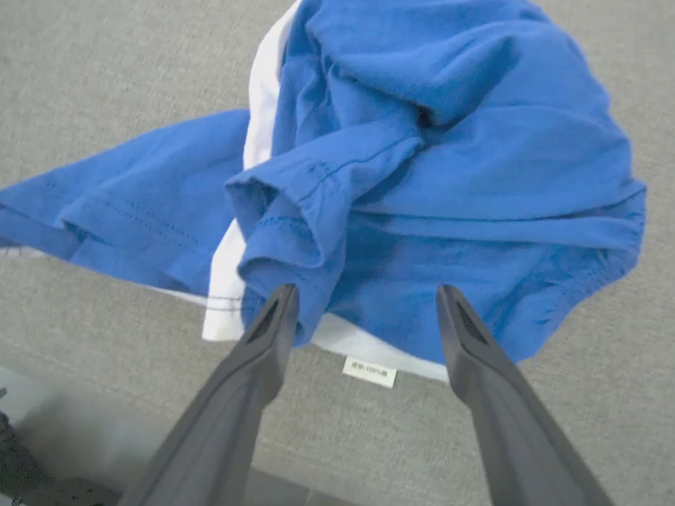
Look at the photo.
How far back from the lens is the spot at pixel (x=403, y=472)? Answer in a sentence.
The spot at pixel (x=403, y=472) sits about 171 mm away.

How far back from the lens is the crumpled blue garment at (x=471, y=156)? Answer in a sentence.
The crumpled blue garment at (x=471, y=156) sits about 129 mm away.

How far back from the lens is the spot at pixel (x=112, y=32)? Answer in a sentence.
The spot at pixel (x=112, y=32) sits about 230 mm away.

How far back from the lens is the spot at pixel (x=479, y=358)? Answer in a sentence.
The spot at pixel (x=479, y=358) sits about 79 mm away.

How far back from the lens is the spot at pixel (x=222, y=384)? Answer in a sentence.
The spot at pixel (x=222, y=384) sits about 79 mm away.

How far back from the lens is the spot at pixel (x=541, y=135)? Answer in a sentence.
The spot at pixel (x=541, y=135) sits about 120 mm away.

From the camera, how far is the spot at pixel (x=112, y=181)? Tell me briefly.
Maybe 160 mm.

